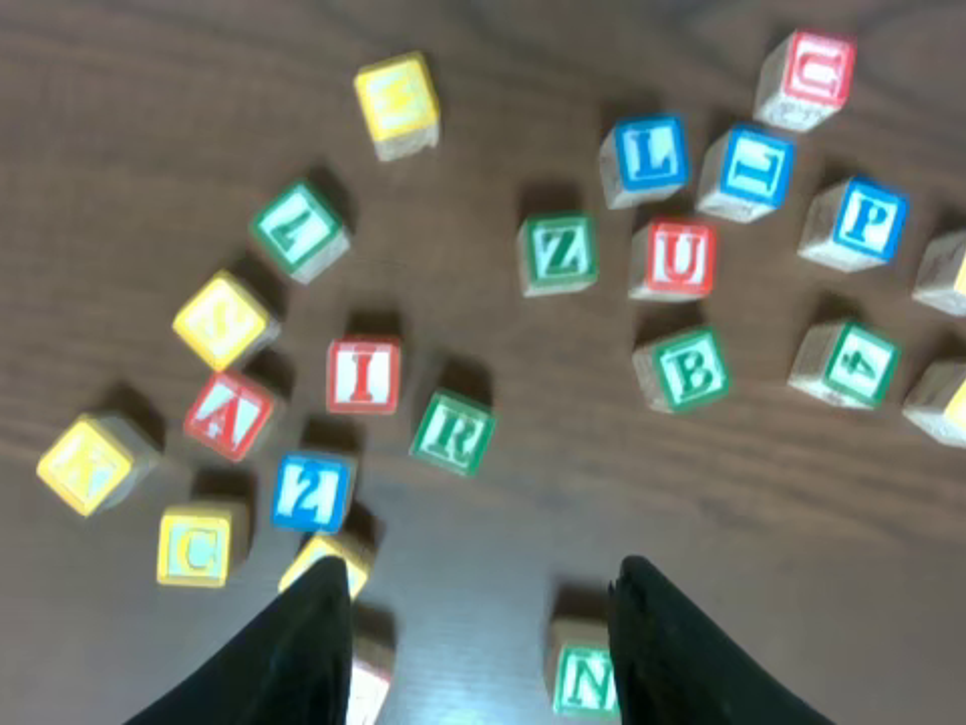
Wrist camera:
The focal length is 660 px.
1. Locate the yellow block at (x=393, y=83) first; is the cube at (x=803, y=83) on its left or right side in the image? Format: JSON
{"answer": "right"}
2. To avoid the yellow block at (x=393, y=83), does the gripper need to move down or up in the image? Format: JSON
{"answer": "down"}
